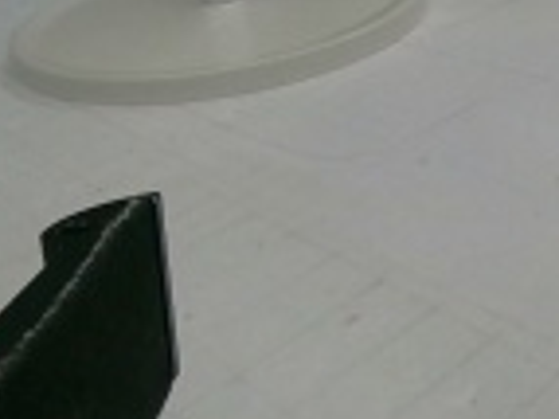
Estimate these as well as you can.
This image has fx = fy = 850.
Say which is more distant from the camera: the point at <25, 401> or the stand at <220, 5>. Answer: The stand at <220, 5>
